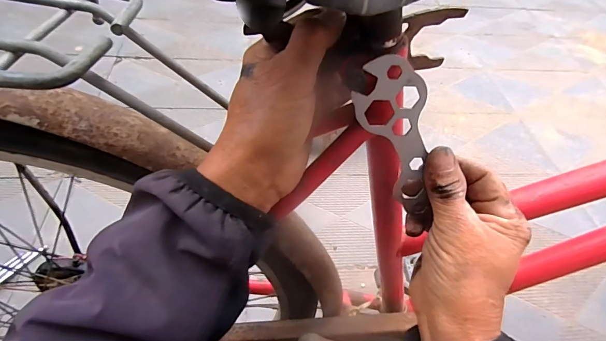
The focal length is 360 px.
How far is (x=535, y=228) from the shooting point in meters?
1.04

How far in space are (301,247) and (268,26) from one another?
0.682 feet

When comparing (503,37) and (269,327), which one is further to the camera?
(503,37)

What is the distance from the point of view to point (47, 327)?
18.7 cm

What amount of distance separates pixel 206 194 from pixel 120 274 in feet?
0.20

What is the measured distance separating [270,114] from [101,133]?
5.14 inches

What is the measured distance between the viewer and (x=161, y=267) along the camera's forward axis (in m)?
0.19

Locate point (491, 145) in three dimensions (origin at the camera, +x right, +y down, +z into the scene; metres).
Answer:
(0.629, -0.082, 1.209)

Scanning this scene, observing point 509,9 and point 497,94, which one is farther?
point 509,9

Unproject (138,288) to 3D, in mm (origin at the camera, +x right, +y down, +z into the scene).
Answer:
(-85, 61, 188)

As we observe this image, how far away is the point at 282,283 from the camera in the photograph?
1.361 ft

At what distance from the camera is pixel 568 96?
4.566 ft

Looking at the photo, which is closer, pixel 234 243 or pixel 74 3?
pixel 234 243

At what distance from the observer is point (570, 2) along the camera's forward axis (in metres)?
1.98

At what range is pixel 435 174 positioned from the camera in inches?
9.41

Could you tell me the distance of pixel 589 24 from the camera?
1799 millimetres

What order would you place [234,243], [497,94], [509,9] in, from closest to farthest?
1. [234,243]
2. [497,94]
3. [509,9]

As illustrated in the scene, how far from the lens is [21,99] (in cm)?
23.5

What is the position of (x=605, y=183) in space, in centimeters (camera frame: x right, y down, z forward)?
(26.5, 1.1, 31.7)

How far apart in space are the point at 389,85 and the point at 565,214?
1071mm

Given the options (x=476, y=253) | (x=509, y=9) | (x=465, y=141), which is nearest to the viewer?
(x=476, y=253)

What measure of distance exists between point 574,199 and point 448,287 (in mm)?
185

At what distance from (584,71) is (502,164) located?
777mm
